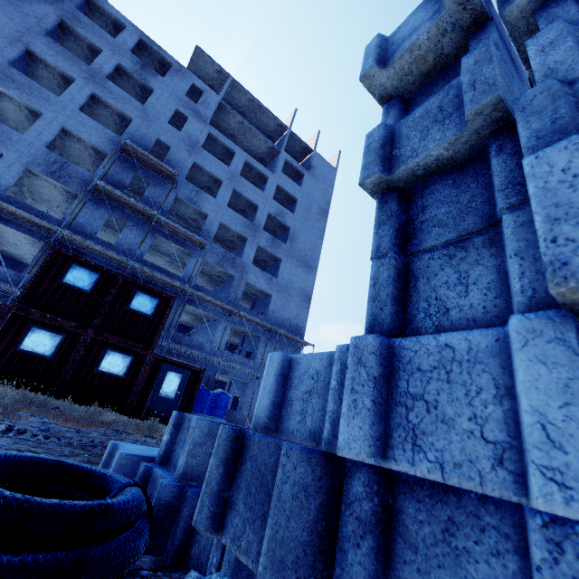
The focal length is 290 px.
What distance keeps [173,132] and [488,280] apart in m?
29.0

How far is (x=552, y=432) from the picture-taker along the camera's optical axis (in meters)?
0.54

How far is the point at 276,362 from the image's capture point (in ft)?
4.72

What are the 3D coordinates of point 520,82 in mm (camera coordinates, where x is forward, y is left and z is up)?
(1424, -1137, 1017)

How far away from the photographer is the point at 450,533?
2.32 ft

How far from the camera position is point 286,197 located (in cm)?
3288

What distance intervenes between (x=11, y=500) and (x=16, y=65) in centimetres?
3074

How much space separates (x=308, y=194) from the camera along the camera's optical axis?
33.4 meters

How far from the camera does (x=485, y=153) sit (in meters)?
1.09

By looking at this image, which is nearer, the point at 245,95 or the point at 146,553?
the point at 146,553

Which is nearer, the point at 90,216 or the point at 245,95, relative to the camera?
the point at 90,216

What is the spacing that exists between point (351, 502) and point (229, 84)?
126 feet

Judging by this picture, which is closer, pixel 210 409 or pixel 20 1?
pixel 210 409

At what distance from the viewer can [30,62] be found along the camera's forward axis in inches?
819

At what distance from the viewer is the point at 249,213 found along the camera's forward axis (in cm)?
3053

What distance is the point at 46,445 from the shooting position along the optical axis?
12.2ft

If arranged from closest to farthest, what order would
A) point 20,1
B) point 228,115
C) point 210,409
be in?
point 210,409
point 20,1
point 228,115

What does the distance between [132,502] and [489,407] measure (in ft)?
5.13

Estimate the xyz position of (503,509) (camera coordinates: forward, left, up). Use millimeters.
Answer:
(654, -483, -498)

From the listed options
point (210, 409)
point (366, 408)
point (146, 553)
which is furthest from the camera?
point (210, 409)

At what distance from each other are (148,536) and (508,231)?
2037mm

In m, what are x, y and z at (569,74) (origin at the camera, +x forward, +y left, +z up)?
(0.90, -0.87, 0.67)

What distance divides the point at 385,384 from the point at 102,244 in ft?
74.0
